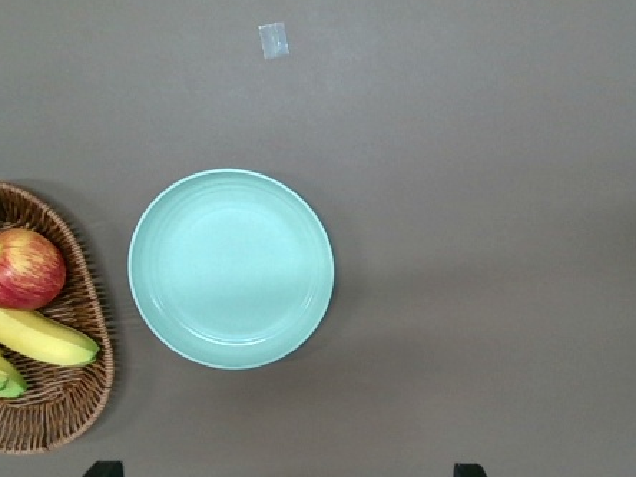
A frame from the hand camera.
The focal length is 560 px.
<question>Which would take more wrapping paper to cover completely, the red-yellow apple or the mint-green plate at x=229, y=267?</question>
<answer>The mint-green plate</answer>
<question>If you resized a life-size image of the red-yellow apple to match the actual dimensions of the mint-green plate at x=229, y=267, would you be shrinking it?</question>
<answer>No</answer>
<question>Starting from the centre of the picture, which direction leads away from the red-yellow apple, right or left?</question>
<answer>Right</answer>
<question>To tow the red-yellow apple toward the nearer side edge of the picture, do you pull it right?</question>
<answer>No</answer>
